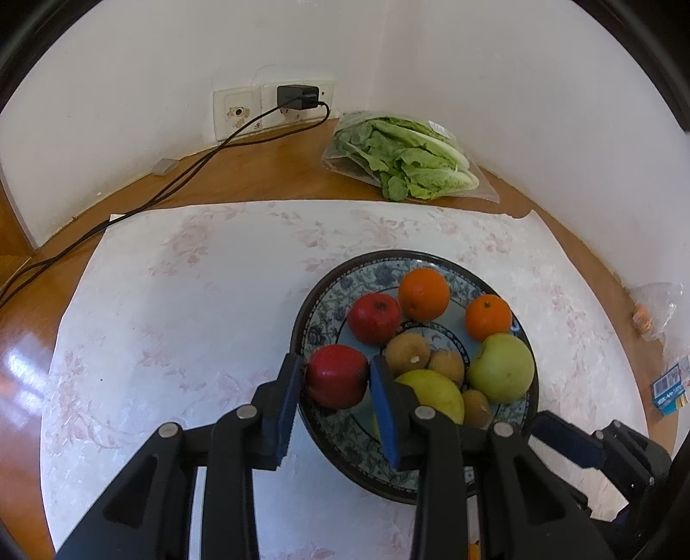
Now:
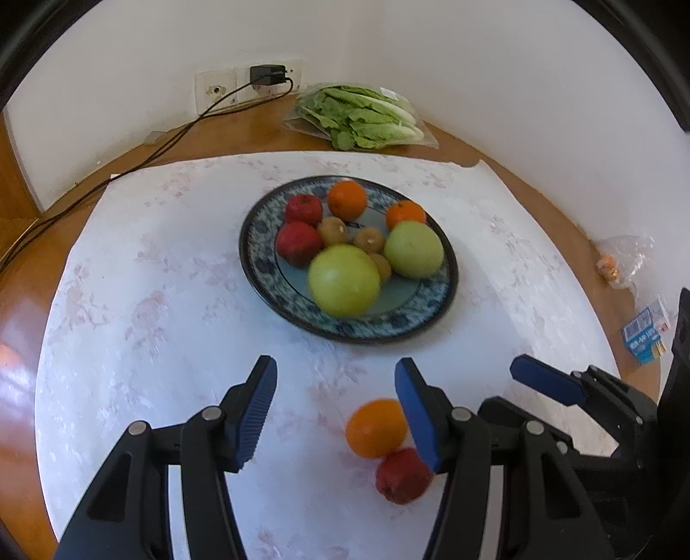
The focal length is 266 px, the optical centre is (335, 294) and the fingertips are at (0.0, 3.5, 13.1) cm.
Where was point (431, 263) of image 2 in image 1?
[523, 389]
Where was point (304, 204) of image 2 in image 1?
[377, 310]
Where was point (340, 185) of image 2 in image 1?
[417, 275]
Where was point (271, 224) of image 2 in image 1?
[328, 329]
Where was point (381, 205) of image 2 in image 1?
[455, 291]
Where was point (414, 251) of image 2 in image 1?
[511, 382]
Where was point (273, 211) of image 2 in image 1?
[328, 308]
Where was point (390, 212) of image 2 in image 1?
[471, 309]
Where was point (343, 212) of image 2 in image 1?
[421, 314]
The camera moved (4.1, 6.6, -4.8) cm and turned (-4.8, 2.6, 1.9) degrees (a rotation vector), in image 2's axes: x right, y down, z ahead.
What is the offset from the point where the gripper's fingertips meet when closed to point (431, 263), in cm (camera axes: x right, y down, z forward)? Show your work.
Same point in image 1: (523, 389)
Lens distortion: too large to triangulate
Depth ≈ 18.2 cm
Right of the camera ≈ 7.0 cm
Down from the camera ≈ -2.2 cm
From the fingertips = (right, down, depth) - fingertips = (7.0, -2.2, 18.2) - (0.0, 3.5, 13.1) = (7.0, -5.7, 5.1) cm
Between the fingers? no
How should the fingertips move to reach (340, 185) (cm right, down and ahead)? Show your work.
Same point in image 1: (417, 275)
Lens distortion: too large to triangulate
Depth ≈ 21.1 cm
Right of the camera ≈ 0.5 cm
Down from the camera ≈ -9.1 cm
From the fingertips = (right, down, depth) - fingertips = (0.5, -9.1, 21.1) - (0.0, 3.5, 13.1) = (0.5, -12.6, 8.0) cm
Between the fingers? no
